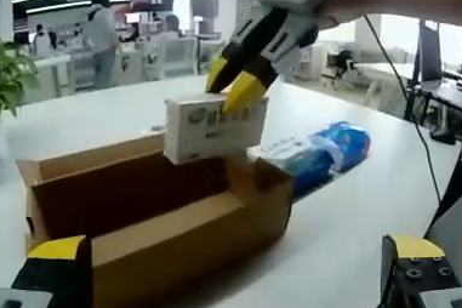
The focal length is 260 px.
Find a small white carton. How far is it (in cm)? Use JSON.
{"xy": [214, 125], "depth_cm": 25.6}
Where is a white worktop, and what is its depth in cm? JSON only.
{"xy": [343, 249], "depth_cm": 28.5}
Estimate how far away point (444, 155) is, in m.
0.506
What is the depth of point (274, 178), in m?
0.317
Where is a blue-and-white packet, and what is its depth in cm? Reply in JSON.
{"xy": [325, 152], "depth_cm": 43.0}
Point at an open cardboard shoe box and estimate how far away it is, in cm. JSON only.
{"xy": [155, 218], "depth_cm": 33.5}
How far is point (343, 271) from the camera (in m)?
0.252
